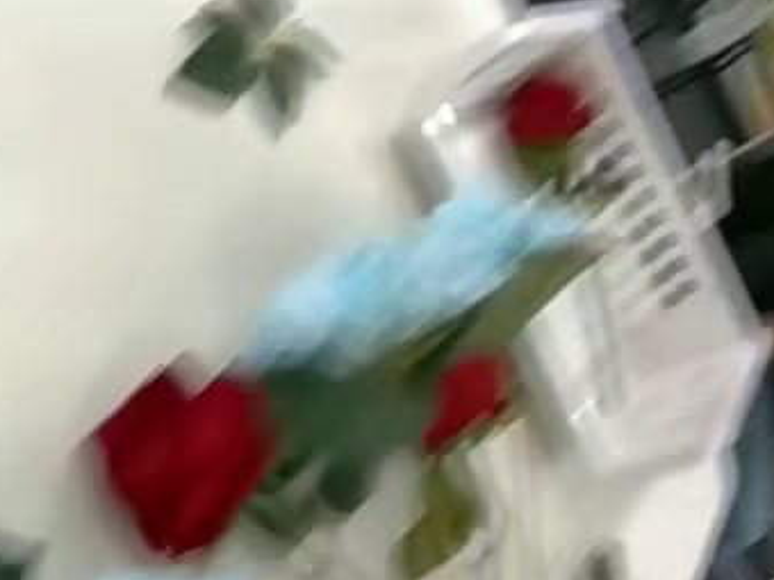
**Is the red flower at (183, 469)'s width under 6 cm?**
No.

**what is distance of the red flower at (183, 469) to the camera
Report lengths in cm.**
Around 38.3 cm.

